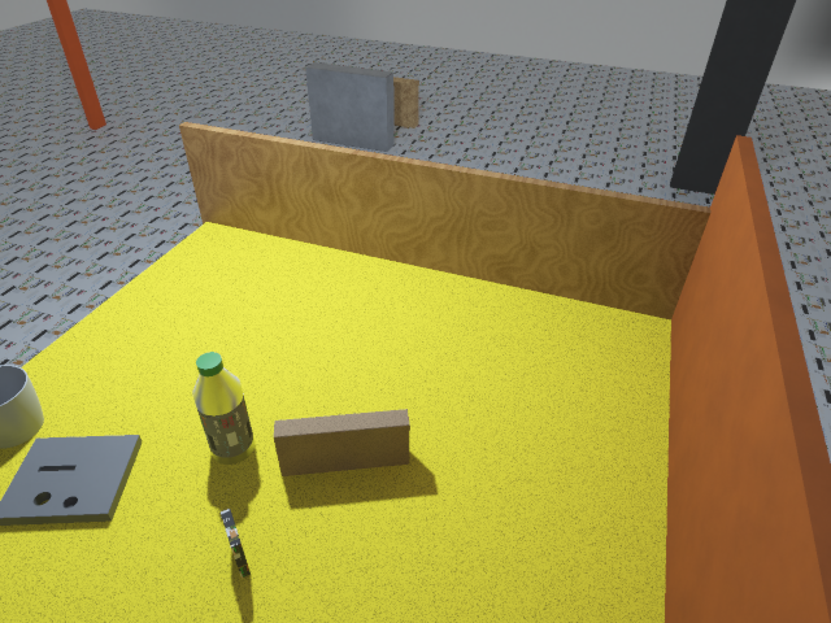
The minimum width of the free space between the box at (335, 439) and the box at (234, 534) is 9.6cm.
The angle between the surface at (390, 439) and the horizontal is 90 deg.
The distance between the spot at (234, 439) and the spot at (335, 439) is 13.6cm.
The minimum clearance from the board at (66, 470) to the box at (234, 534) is 15.5cm.
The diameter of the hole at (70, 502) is 1.7cm.
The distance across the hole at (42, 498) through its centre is 2.0cm.
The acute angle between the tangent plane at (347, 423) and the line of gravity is 88 deg.
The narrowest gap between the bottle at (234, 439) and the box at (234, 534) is 11.5cm.
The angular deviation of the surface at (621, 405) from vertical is 90 deg.
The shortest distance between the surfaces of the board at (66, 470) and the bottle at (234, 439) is 9.7cm.
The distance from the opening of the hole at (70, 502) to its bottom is 1.1cm.
